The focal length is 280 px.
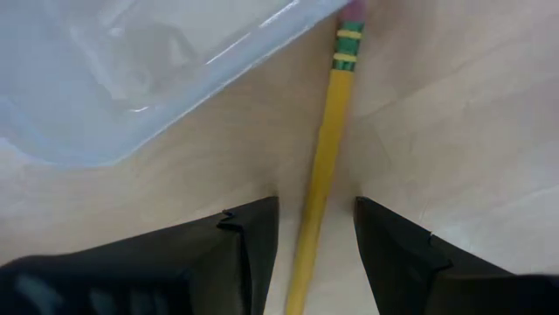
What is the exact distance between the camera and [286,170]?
113 millimetres

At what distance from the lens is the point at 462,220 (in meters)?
0.124

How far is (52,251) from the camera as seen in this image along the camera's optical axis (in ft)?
0.393

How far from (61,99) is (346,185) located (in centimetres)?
11.1

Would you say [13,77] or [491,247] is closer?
[13,77]

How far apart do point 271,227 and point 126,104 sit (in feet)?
0.228

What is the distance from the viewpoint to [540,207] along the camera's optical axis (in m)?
0.124

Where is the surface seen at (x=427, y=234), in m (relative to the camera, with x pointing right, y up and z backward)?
(0.039, -0.020, -0.075)

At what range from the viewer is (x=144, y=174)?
11.1 cm

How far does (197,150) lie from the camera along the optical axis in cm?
10.8

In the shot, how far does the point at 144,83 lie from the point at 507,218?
16.0 cm

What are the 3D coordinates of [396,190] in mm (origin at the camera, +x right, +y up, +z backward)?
(48, -13, -118)

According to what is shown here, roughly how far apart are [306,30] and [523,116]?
9.1cm

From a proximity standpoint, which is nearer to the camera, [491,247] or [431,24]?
[431,24]

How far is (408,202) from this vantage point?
12.0 cm

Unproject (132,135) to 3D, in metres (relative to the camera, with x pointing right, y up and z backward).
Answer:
(-0.056, 0.009, -0.105)

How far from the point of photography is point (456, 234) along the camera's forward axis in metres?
0.127

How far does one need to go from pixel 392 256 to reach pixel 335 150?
4.4 cm

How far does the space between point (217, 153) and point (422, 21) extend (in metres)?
0.087

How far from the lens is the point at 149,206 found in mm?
115

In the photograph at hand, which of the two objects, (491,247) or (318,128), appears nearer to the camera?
(318,128)
